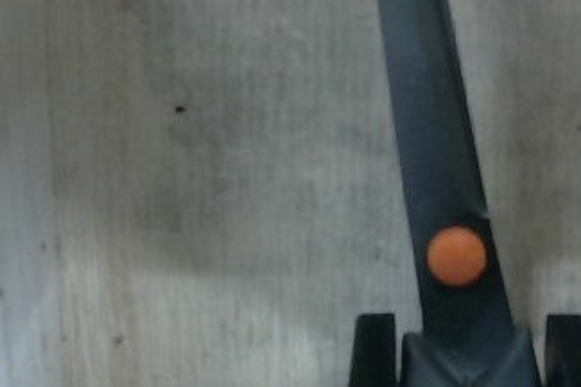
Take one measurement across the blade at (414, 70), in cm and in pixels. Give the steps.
Actual size ≈ 1.2 cm
Edges: (387, 76), (456, 62)
Apparent size = √((456 - 387)² + (76 - 62)²) = 70 px
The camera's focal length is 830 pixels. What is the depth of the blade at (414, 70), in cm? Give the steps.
Depth = focal length × actual size / apparent size = 830 × 1.2 / 70 = 14.2 cm
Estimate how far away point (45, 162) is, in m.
0.151
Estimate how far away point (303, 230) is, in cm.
15.8
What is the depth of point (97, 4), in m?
0.150
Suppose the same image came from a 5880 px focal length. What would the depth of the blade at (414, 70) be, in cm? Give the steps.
Depth = focal length × actual size / apparent size = 5880 × 1.2 / 70 = 100.8 cm
